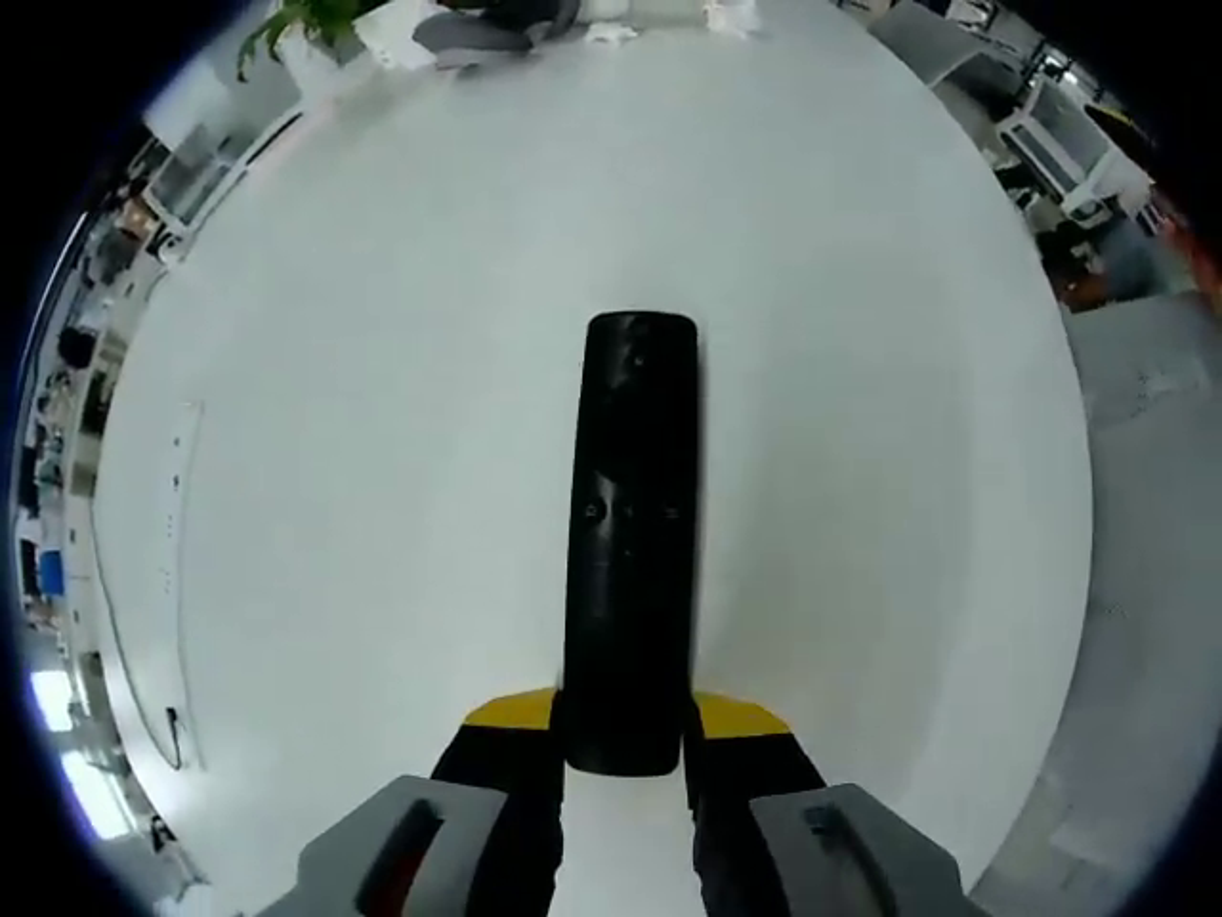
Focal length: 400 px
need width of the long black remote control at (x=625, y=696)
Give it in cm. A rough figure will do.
About 4 centimetres.
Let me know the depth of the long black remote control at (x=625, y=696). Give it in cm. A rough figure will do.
About 11 centimetres.
